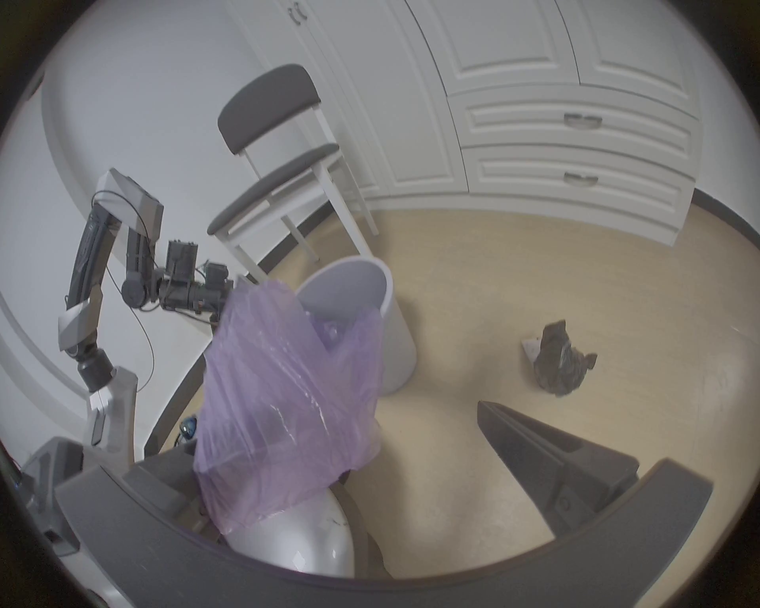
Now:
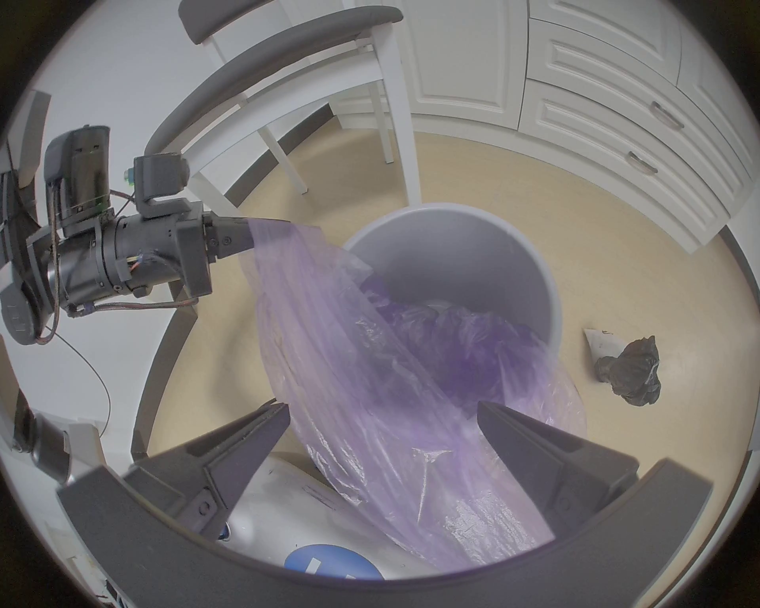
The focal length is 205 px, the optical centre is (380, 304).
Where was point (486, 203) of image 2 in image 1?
[439, 256]
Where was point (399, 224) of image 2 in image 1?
[329, 274]
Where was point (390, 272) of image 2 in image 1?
[336, 305]
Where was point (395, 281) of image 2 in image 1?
[342, 312]
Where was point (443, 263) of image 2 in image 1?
[365, 296]
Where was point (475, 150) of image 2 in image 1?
[439, 216]
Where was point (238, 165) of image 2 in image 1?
[270, 242]
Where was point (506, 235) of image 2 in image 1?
[376, 269]
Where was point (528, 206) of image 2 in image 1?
[474, 251]
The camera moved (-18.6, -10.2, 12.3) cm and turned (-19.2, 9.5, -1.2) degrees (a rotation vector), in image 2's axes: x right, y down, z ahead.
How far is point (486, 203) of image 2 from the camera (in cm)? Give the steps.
Same point in image 1: (439, 256)
Lens distortion: too large to triangulate
Estimated depth ≈ 47.4 cm
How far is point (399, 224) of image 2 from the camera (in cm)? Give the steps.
Same point in image 1: (329, 274)
Lens distortion: small
Without the rotation = (329, 274) rotated by (19.2, -9.5, 1.2) degrees = (283, 191)
Shift in x = 283 − 399 = -116 px
Pixels from centre = 283 − 380 = -97 px
Depth = (focal length × move right − pixels from centre × move ahead) ÷ shift = (205 × (-18.6) − (-97) × 12.3) ÷ (-116) = (-3813 − (-1193.1)) ÷ (-116) = -2619.9 ÷ (-116) = 22.6 cm
